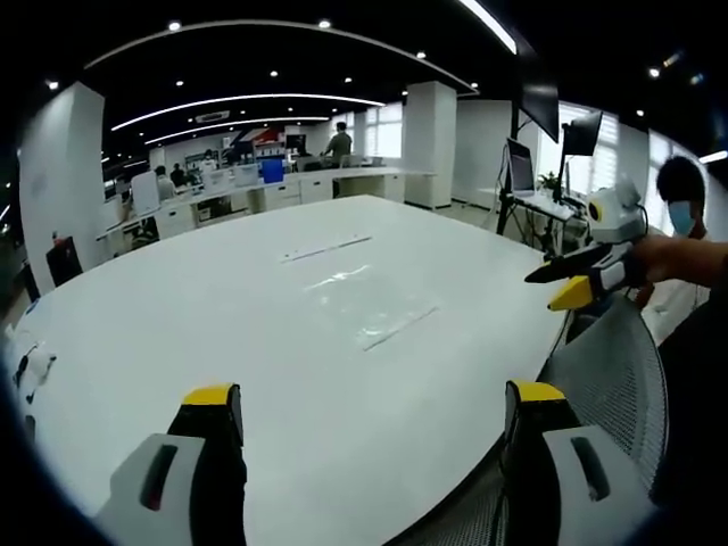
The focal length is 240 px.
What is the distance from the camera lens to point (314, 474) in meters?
0.17

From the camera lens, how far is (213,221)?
11.347 ft

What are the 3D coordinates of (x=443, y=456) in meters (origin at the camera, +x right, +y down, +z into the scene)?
(0.076, 0.192, 0.191)

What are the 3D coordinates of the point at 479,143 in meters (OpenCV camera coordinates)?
(2.195, -2.620, 3.981)

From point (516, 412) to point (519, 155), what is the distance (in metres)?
1.11

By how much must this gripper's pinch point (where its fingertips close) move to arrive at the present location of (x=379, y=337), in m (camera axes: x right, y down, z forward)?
(0.016, 0.047, 0.237)

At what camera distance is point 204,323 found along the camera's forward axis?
1.175ft

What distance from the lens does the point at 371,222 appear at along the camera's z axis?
908mm

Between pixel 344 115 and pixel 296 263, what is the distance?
6841 millimetres

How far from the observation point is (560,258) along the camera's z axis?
25.1cm

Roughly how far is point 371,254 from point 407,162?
4.24 meters

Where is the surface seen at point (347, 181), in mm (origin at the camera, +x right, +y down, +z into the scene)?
(-323, -1296, 3195)

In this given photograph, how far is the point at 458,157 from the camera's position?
4.42 m

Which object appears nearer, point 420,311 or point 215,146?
point 420,311

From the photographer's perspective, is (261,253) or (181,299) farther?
(261,253)

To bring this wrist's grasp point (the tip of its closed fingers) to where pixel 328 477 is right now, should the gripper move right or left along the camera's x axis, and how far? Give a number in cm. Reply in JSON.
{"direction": "left", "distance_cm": 3.9}

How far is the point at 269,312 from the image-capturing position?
403 millimetres

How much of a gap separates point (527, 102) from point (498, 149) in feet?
13.57

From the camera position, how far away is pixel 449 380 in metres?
0.28

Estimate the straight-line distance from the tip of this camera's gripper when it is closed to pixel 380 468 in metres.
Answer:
0.16

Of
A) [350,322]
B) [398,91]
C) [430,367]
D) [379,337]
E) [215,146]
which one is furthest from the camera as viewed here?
[215,146]

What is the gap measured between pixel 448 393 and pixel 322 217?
0.84m

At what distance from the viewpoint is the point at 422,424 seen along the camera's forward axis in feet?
0.75

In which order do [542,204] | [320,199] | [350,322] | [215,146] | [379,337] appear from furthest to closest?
[215,146] → [320,199] → [542,204] → [350,322] → [379,337]

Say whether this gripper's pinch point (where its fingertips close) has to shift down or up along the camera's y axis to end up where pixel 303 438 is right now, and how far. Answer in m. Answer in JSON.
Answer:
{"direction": "down", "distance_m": 0.128}

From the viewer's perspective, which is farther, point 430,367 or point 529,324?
point 529,324

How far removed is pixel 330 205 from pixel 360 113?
585.2cm
